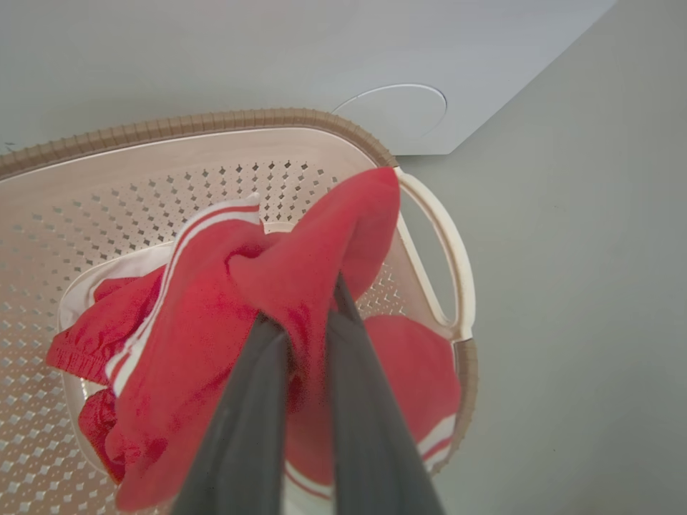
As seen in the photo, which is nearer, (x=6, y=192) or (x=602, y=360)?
(x=6, y=192)

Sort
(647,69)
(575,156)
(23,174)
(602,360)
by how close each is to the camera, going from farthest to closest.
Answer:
1. (647,69)
2. (575,156)
3. (602,360)
4. (23,174)

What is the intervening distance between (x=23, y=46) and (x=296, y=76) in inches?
6.38

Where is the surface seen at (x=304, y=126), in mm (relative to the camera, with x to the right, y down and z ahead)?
(-27, -91, 239)

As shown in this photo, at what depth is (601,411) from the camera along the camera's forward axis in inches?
16.25

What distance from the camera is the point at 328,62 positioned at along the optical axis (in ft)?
0.761

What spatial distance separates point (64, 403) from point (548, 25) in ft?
1.430

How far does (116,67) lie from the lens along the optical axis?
204mm

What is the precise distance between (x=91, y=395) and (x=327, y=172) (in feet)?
0.849

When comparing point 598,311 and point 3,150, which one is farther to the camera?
point 598,311

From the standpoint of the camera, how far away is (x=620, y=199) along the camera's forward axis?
507 mm

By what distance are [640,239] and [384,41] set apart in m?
0.480

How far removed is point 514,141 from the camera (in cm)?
48.9

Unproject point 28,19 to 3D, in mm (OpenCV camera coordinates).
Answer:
(-166, -126, 162)

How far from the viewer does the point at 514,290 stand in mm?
428

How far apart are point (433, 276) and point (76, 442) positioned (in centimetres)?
35.7

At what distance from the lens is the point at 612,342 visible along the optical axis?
0.440m

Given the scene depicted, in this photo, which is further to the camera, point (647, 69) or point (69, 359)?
point (647, 69)

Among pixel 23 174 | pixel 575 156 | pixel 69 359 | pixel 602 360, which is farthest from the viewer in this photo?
pixel 575 156

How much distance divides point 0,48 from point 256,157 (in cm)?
16.0

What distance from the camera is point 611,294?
18.06 inches

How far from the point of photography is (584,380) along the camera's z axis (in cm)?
41.7

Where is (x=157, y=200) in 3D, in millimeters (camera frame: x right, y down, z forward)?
(-144, -44, 262)
